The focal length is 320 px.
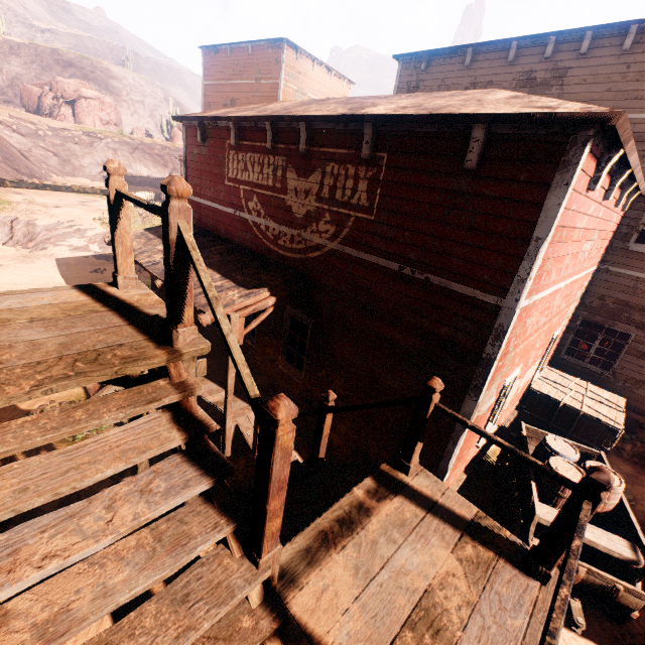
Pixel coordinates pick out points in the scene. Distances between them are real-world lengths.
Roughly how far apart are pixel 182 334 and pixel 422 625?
2728 millimetres

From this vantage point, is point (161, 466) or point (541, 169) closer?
point (161, 466)

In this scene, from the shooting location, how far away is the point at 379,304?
5727 mm

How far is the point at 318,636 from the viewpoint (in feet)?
7.09

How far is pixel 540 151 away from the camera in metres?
3.72

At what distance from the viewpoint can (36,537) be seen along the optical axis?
65.0 inches

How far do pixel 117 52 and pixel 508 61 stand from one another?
9795cm

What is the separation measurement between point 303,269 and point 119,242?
4197 millimetres

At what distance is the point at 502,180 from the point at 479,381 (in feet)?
8.92

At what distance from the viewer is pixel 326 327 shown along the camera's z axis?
6828 millimetres

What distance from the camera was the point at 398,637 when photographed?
222cm

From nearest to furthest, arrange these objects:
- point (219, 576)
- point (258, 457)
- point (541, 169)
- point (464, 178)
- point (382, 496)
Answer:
point (258, 457), point (219, 576), point (382, 496), point (541, 169), point (464, 178)

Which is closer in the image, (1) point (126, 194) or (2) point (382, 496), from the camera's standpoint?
(1) point (126, 194)

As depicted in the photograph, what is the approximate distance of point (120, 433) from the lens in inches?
82.4

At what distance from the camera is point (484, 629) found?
7.67ft

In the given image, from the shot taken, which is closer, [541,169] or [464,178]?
[541,169]

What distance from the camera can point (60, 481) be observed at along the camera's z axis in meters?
1.75

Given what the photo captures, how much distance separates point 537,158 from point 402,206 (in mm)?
1814

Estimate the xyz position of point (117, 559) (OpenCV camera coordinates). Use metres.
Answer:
(-1.16, 1.34, 1.82)

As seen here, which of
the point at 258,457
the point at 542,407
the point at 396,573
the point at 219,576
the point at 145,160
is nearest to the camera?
the point at 258,457

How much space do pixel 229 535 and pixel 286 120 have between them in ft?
21.9

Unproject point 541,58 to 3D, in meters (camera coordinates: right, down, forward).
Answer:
(6.85, -8.24, 10.08)

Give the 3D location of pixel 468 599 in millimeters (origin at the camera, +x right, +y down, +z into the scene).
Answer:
(1130, 2146, 2502)
